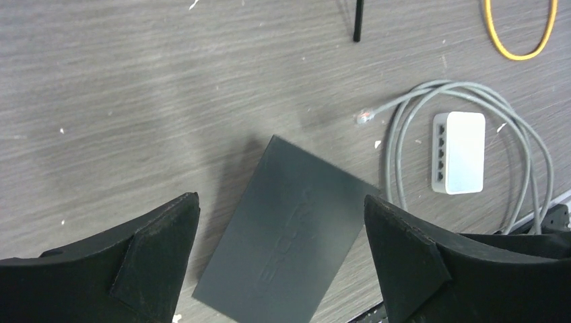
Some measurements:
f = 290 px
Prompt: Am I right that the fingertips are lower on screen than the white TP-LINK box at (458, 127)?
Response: Yes.

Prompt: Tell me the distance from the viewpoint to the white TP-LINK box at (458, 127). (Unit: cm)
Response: Around 36.2 centimetres.

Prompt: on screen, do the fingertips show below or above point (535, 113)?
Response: Below.

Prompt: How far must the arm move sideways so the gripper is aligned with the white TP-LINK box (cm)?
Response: 22.0 centimetres right.

